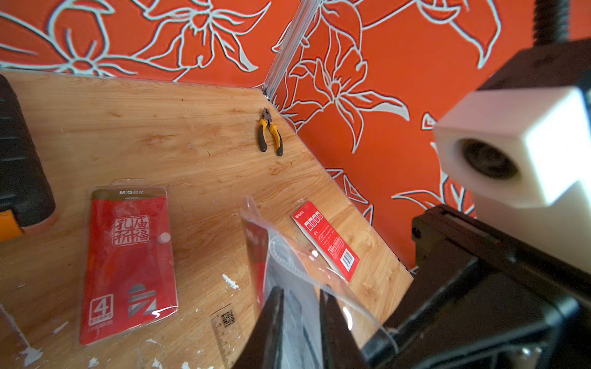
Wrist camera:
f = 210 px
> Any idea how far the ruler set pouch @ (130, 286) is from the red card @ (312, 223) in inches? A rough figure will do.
About 12 inches
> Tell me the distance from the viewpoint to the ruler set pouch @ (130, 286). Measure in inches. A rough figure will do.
About 9 inches
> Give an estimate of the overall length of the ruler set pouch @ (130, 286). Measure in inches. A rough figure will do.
About 6 inches
